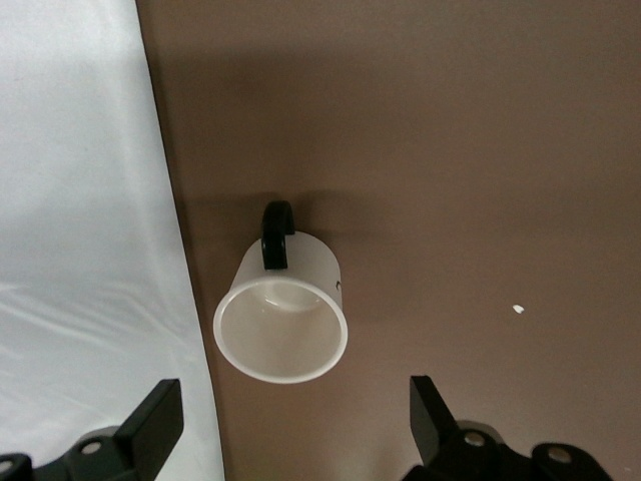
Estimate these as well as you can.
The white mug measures 0.09 metres across.
